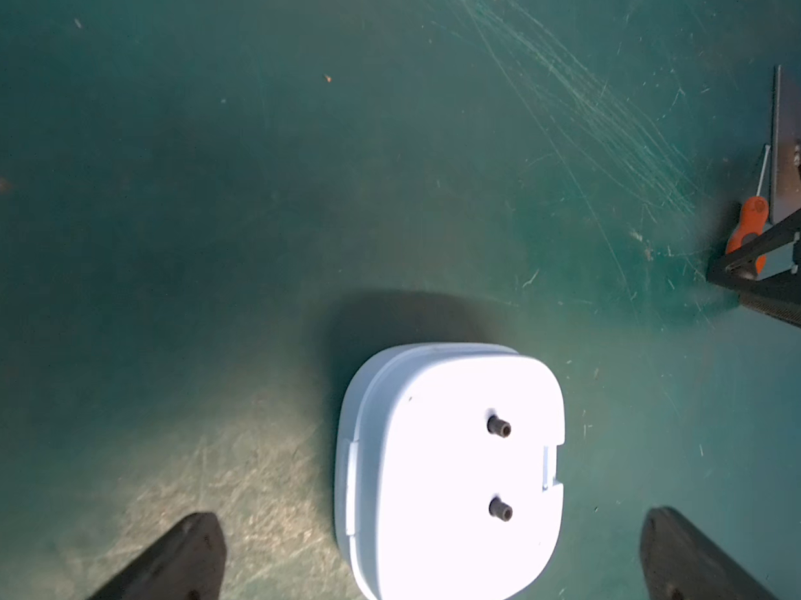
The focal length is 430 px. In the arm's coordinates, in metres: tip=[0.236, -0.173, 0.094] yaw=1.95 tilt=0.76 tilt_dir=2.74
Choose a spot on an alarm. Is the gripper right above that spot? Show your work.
Alarm: pixel (450, 474)
Where the gripper would land: (312, 418)
Error right in the image ≈ 0.036 m
Error up in the image ≈ -0.014 m
Image right, in the arm's axes = (cos(yaw), sin(yaw)) = (cos(1.95), sin(1.95)) = (-0.370, 0.929)
Image up, in the arm's axes = (-sin(yaw), cos(yaw)) = (-0.929, -0.370)
Move = error right · image right + error up · image up = 0.036 · (-0.370, 0.929) + (-0.014) · (-0.929, -0.370) = (0.000, 0.039) m
Goal = tip + move = (0.236, -0.173) + (0.000, 0.039) = (0.236, -0.134) m
Length of the move = √(0.000² + 0.039²) = 0.039 m
Lined up (within 0.02 m)? 0.039 ≥ 0.02, so no
